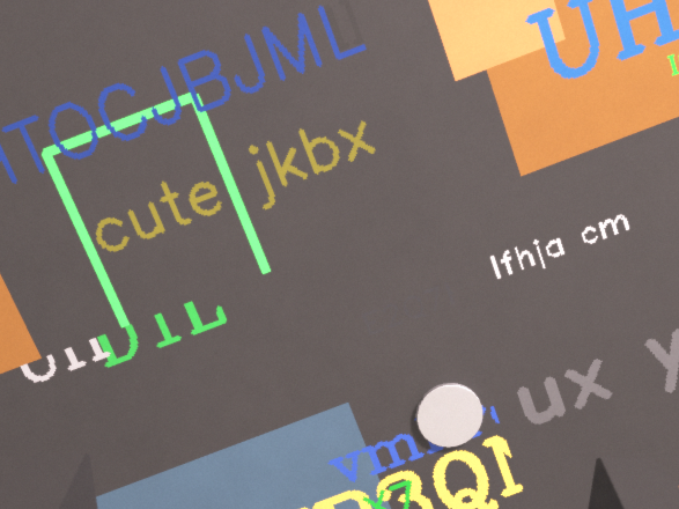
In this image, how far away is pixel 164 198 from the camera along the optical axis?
0.745 ft

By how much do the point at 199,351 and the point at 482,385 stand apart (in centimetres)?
8.6

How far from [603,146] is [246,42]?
0.11m

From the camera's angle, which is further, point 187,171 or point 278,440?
point 278,440

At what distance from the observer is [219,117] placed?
0.22 m

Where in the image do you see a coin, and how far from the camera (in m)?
(449, 414), 0.245 m

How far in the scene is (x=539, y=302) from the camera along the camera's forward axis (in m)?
0.24

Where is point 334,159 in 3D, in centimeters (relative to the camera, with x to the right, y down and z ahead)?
(-0.1, -2.7, 22.7)

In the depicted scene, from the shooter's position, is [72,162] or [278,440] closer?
[72,162]

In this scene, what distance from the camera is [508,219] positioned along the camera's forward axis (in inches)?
9.23

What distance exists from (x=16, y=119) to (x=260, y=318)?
3.46 inches

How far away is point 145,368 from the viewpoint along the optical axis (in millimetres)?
238

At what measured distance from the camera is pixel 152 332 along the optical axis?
0.24 m

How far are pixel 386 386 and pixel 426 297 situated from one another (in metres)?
0.03

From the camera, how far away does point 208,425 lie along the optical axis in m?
0.24

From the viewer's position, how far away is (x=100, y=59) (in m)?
0.22

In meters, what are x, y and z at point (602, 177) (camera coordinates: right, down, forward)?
(0.077, -0.022, 0.233)
